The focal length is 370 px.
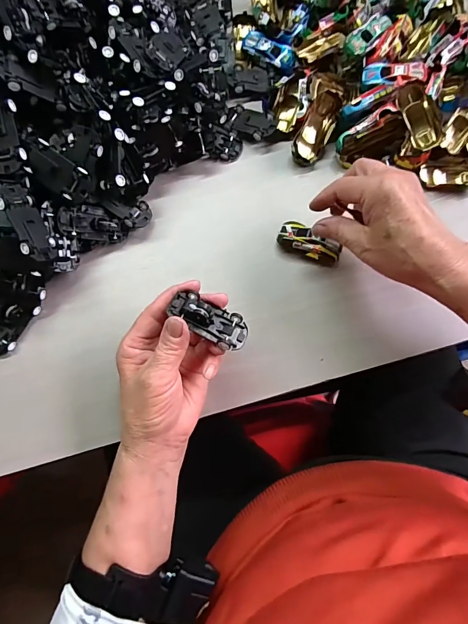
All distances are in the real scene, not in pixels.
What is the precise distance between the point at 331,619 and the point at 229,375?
19.2cm

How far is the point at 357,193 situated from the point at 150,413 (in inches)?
8.99

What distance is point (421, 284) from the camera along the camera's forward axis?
0.28 metres

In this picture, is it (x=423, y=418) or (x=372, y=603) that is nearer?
(x=372, y=603)

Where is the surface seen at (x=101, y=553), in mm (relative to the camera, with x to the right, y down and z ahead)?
(-98, 179, 277)

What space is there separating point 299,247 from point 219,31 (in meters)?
0.28

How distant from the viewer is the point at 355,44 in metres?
0.40

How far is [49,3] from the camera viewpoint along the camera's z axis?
32.5 centimetres

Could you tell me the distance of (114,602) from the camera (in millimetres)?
270

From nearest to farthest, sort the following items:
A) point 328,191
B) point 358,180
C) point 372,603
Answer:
point 372,603, point 358,180, point 328,191

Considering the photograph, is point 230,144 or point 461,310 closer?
point 461,310

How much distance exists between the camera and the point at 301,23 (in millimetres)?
407

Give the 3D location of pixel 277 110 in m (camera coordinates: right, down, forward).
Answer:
(0.048, -0.222, 0.408)

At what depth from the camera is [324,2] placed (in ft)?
1.32

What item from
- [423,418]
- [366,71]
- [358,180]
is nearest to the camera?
[358,180]

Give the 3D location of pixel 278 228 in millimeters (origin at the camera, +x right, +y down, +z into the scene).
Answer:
(44, -84, 370)

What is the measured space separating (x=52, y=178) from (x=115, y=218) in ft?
0.20

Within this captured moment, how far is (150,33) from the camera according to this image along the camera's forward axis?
0.35m

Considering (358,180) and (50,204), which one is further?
(50,204)

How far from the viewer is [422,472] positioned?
373 mm

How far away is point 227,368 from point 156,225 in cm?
16.2

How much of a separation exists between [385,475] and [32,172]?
0.43 meters

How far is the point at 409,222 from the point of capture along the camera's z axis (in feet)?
0.87
